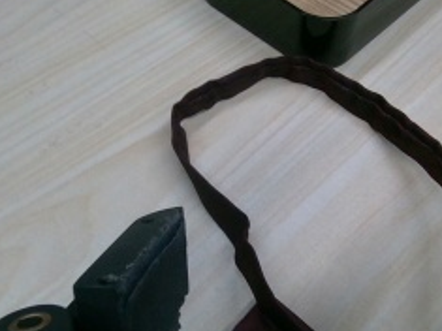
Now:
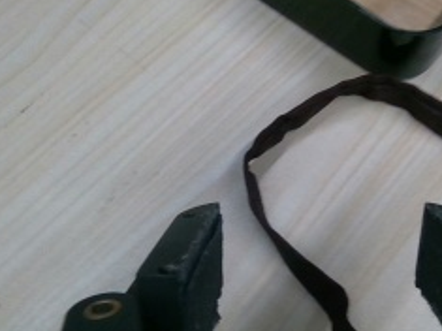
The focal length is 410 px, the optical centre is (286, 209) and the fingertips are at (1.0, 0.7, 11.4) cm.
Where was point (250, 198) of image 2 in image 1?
[174, 143]
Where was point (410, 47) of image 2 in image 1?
[327, 40]
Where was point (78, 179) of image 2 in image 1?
[27, 126]
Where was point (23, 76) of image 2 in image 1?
out of view
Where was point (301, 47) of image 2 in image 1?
[241, 41]
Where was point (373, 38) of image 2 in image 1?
[295, 28]
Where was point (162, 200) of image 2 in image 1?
[100, 146]
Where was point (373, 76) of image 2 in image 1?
[293, 57]
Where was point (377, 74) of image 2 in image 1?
[296, 56]
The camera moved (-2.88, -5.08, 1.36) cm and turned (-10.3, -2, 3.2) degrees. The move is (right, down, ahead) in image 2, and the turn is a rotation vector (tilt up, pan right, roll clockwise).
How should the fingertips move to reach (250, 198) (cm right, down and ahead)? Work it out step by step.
Match in image 1: (174, 143)
Lens distortion: small
With the camera's turn undone = (174, 143) rotated by (10.3, 2, -3.2) degrees = (179, 72)
Disparity in y = 72 - 198 = -126 px
Pixels from centre = 72 - 209 = -137 px
Depth = (focal length * move down - pixels from centre * move ahead) / disparity = (410 * (-5.08) - (-137) * 1.36) / (-126) = (-2082.8 - (-186.32)) / (-126) = -1896.48 / (-126) = 15.1 cm
Right of the camera = (x - centre x) * depth / focal length = (250 - 286) * 15.1 / 410 = -1.3 cm
Down from the camera = (y - centre y) * depth / focal length = (198 - 209) * 15.1 / 410 = -0.4 cm
Offset = (right, down, depth) - fingertips = (-1.3, -0.4, 15.1) - (1.0, 0.7, 11.4) = (-2.3, -1.1, 3.7) cm
Between the fingers? no
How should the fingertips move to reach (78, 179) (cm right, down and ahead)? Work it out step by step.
Match in image 1: (27, 126)
Lens distortion: small
With the camera's turn undone = (27, 126) rotated by (10.3, 2, -3.2) degrees = (28, 63)
Disparity in y = 63 - 179 = -116 px
Pixels from centre = 63 - 209 = -146 px
Depth = (focal length * move down - pixels from centre * move ahead) / disparity = (410 * (-5.08) - (-146) * 1.36) / (-116) = (-2082.8 - (-198.56)) / (-116) = -1884.24 / (-116) = 16.2 cm
Right of the camera = (x - centre x) * depth / focal length = (78 - 286) * 16.2 / 410 = -8.2 cm
Down from the camera = (y - centre y) * depth / focal length = (179 - 209) * 16.2 / 410 = -1.2 cm
Offset = (right, down, depth) - fingertips = (-8.2, -1.2, 16.2) - (1.0, 0.7, 11.4) = (-9.2, -1.9, 4.8) cm
Between the fingers? no
